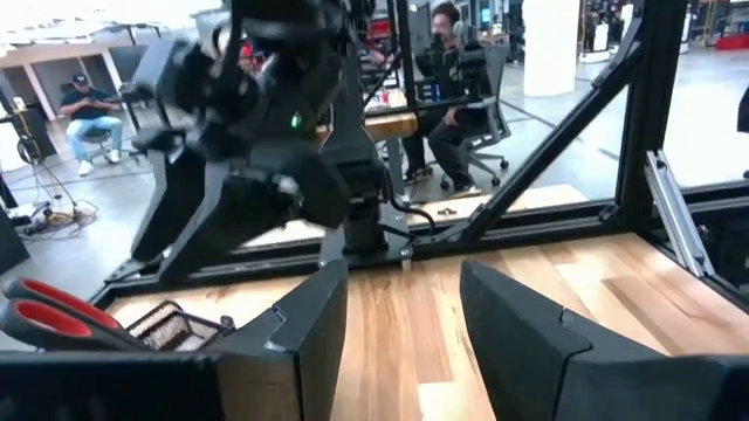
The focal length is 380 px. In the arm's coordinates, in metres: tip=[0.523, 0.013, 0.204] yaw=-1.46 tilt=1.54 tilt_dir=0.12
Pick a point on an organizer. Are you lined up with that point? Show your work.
Organizer: pixel (176, 330)
Where the gripper would land if it went straight down: below the image
Error right in the image ≈ -0.249 m
Error up in the image ≈ 0.225 m
Image right, in the arm's axes = (cos(yaw), sin(yaw)) = (cos(-1.46), sin(-1.46)) = (0.111, -0.994)
Image up, in the arm's axes = (-sin(yaw), cos(yaw)) = (0.994, 0.111)
Move = error right * image right + error up * image up = -0.249 * (0.111, -0.994) + 0.225 * (0.994, 0.111) = (0.196, 0.272) m
Goal = tip + move = (0.523, 0.013) + (0.196, 0.272) = (0.719, 0.285) m
Length of the move = sqrt(0.196^2 + 0.272^2) = 0.335 m
Lined up (within 0.02 m)? 0.335 >= 0.02, so no
